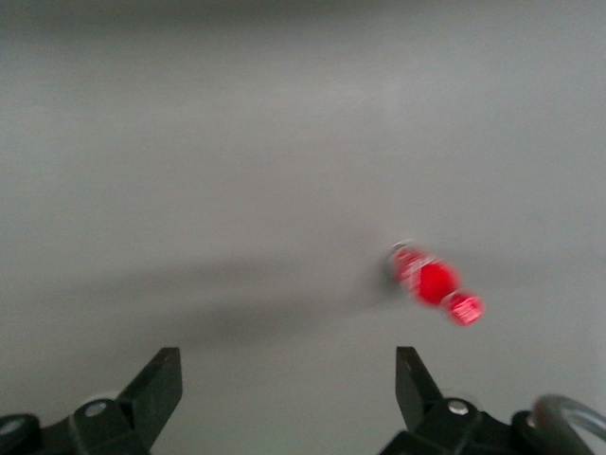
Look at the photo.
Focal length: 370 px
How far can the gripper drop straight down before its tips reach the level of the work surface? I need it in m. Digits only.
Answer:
0.346
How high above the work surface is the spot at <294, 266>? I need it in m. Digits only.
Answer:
0.000
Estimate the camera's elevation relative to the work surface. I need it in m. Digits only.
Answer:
0.490
